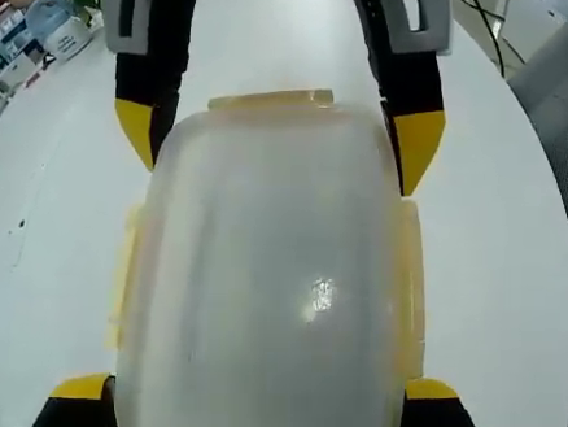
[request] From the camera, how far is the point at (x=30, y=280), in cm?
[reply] Looks like 18.9 cm.
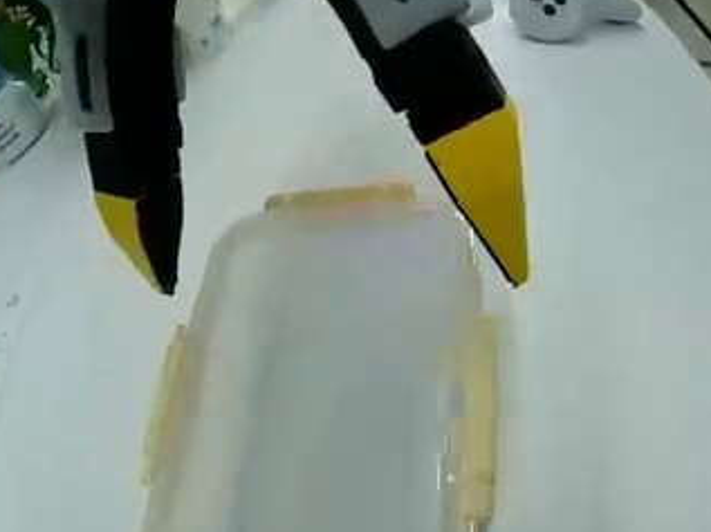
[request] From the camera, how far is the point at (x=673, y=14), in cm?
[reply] Looks like 186.7 cm.
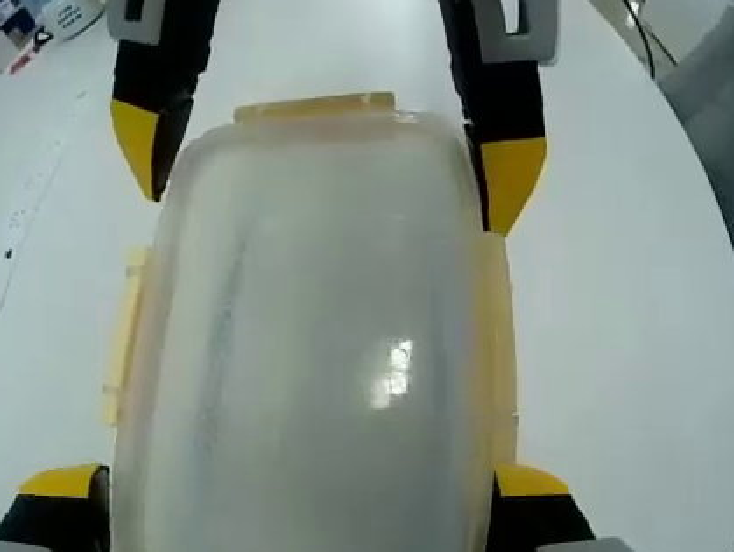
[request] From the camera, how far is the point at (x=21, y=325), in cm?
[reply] Looks like 18.2 cm.
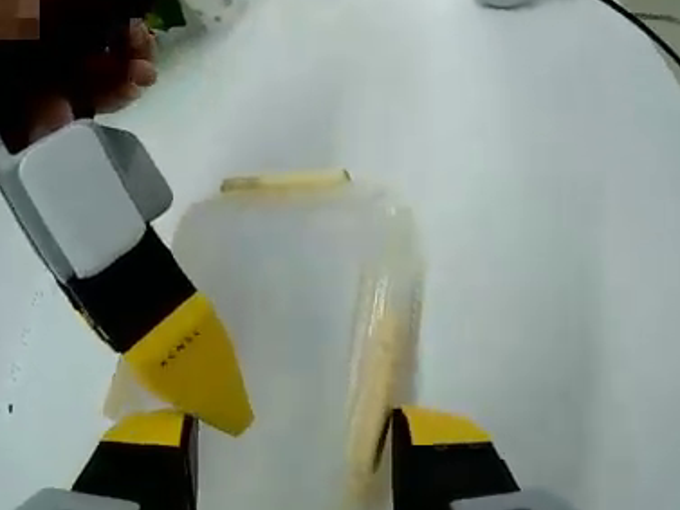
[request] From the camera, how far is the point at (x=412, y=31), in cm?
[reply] Looks like 30.3 cm.
